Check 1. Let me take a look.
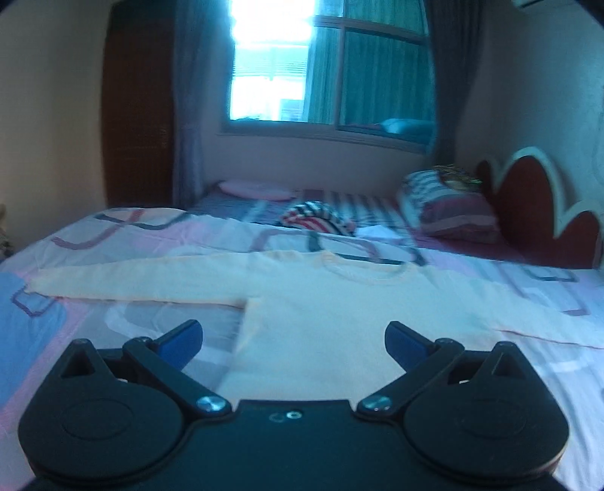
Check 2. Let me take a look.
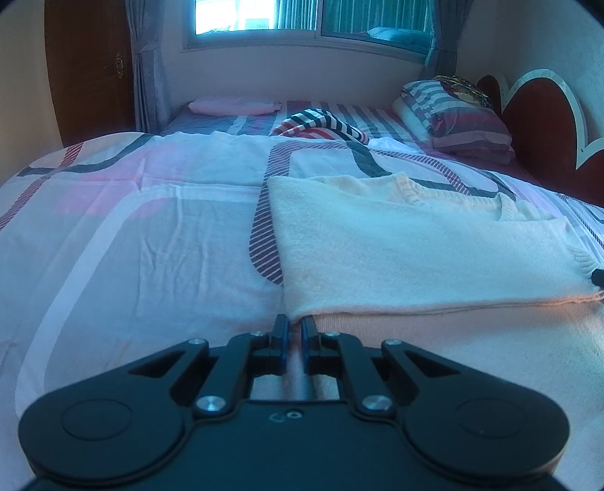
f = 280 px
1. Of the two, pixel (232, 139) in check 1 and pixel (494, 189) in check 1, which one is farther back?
I think pixel (232, 139) in check 1.
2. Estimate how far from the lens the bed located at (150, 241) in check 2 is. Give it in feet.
It's roughly 0.7 ft from the lens.
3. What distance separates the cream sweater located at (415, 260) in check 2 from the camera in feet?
Maybe 0.6 ft.
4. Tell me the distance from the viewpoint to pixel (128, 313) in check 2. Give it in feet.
About 0.5 ft from the camera.
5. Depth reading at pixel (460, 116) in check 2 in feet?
Maybe 3.4 ft.
